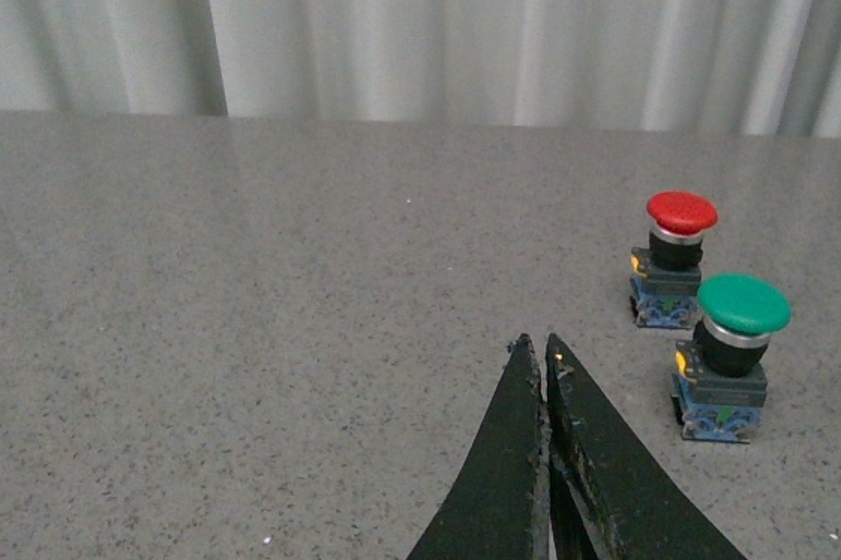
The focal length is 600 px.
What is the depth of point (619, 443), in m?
0.072
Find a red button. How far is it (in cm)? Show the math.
Position in the image: (681, 213)
Edge pixels: (649, 213), (715, 213)
Size in the image = 715 - 649 = 66 px
Real size ≈ 3.6 cm
Depth = focal length · real size / size in the image = 600 · 3.6 / 66 = 32.7 cm
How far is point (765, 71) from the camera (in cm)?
62.6
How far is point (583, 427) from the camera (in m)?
0.075
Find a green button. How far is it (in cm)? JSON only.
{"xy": [741, 303], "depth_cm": 25.3}
